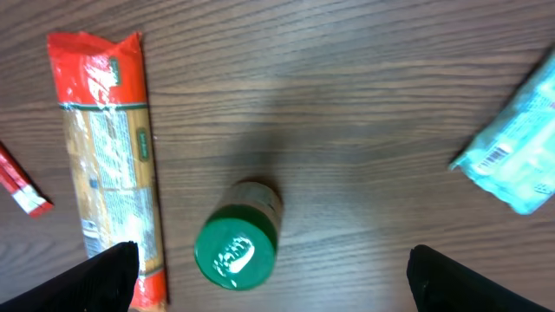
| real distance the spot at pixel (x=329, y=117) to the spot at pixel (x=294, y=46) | 7 cm |
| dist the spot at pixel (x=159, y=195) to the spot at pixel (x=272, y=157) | 13 cm |
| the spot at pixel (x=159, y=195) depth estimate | 31 cm |
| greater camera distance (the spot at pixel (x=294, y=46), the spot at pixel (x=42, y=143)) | the spot at pixel (x=42, y=143) |
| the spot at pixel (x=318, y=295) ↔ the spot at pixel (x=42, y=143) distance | 35 cm |
